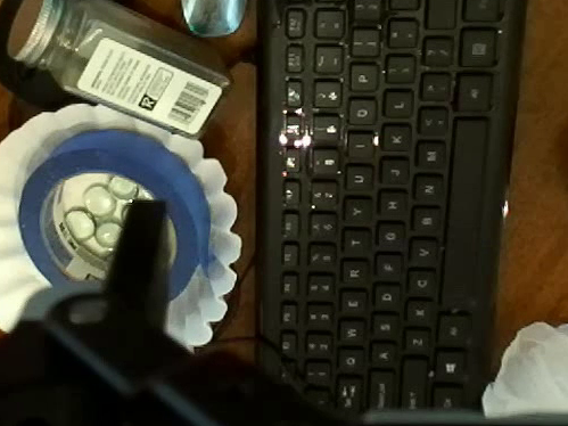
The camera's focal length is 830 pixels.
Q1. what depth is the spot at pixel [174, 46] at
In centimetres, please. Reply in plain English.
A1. It's about 41.7 cm away.

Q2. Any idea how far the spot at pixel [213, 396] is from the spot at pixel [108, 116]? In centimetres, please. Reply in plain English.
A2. Around 37.8 cm, point to point.

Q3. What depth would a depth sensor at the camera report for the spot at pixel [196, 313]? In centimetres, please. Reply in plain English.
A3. Its depth is about 47.4 cm.

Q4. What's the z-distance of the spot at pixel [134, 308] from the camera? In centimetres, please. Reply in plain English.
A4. I'd say 12.5 cm.

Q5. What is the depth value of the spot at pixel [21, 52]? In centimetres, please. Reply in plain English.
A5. Depth: 38.5 cm.

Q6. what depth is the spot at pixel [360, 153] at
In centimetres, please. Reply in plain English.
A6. 45.0 cm.

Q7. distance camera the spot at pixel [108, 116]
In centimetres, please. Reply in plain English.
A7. That's 45.2 cm.

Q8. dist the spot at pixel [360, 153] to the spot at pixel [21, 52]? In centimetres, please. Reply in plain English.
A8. Approximately 18.3 cm.

